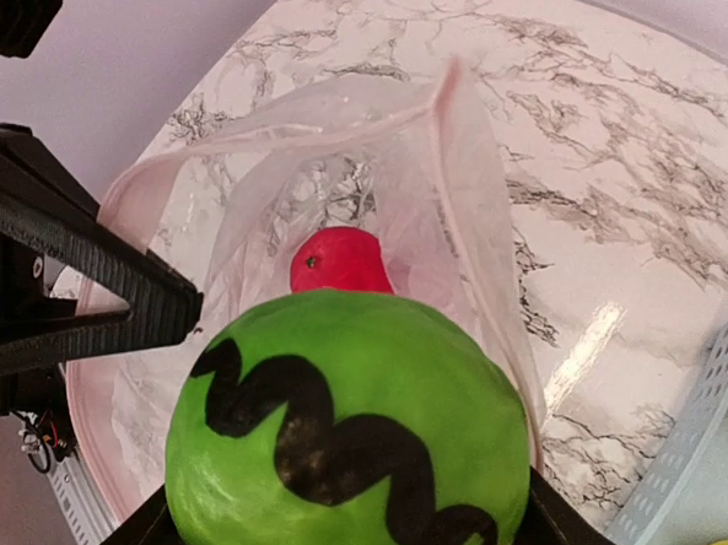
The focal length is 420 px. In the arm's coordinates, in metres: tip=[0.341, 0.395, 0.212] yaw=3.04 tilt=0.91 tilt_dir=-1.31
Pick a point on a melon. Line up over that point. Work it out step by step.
Melon: pixel (349, 416)
Going straight down, the gripper lands at: (342, 492)
Gap right in the image ≈ 0.018 m
Gap up in the image ≈ 0.017 m
Image right, in the arm's axes = (cos(yaw), sin(yaw)) = (cos(3.04), sin(3.04)) = (-0.995, 0.101)
Image up, in the arm's axes = (-sin(yaw), cos(yaw)) = (-0.101, -0.995)
Move = gap right * image right + gap up * image up = 0.018 * (-0.995, 0.101) + 0.017 * (-0.101, -0.995) = (-0.020, -0.015) m
Goal = tip + move = (0.341, 0.395) + (-0.020, -0.015) = (0.321, 0.380) m
Distance to move = sqrt((-0.020)^2 + (-0.015)^2) = 0.025 m
Lined up before the move (within 0.02 m)? 0.025 >= 0.02, so no
